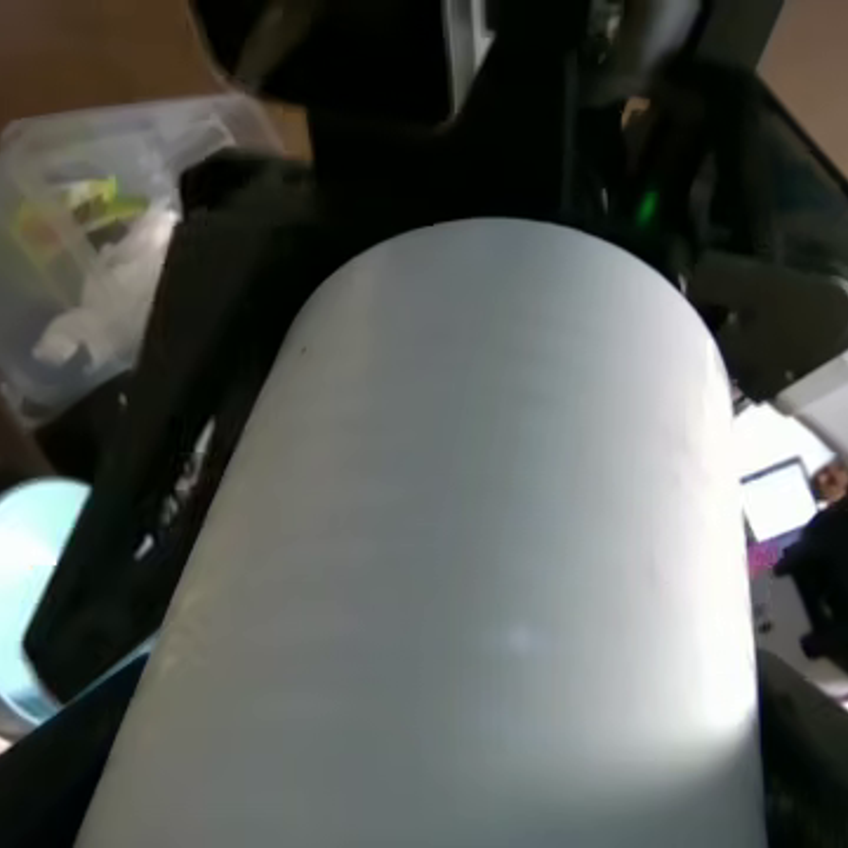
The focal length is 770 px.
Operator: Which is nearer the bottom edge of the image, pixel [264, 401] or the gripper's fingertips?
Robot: The gripper's fingertips are nearer the bottom of the image than pixel [264, 401].
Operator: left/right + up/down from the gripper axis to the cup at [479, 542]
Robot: The gripper is lined up with the cup at [479, 542] once it moves 0.005 meters to the right and 0.031 meters up.
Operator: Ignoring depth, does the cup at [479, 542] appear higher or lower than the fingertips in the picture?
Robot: In the picture, the cup at [479, 542] appears higher than the fingertips.
